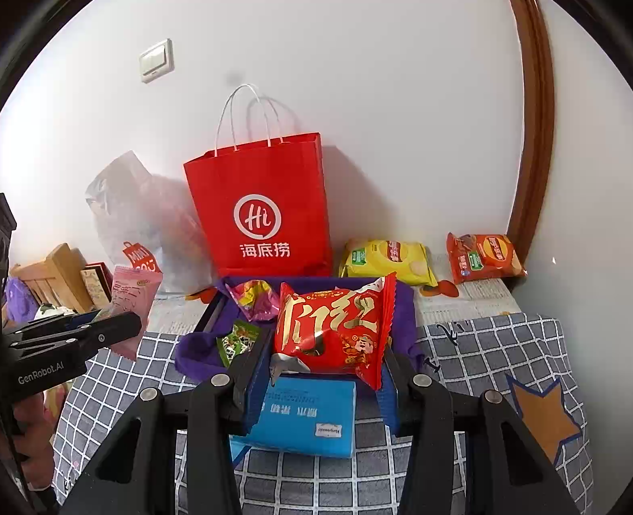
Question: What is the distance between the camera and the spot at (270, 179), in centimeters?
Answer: Its depth is about 36.1 centimeters.

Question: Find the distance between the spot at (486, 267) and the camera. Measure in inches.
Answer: Depth: 16.8 inches.

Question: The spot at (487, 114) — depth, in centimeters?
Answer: Looks like 34.9 centimeters.

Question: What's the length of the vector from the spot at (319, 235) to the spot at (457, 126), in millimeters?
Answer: Close to 352 millimeters.

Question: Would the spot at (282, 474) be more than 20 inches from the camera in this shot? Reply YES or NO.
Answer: NO

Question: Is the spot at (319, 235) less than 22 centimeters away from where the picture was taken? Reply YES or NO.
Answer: NO

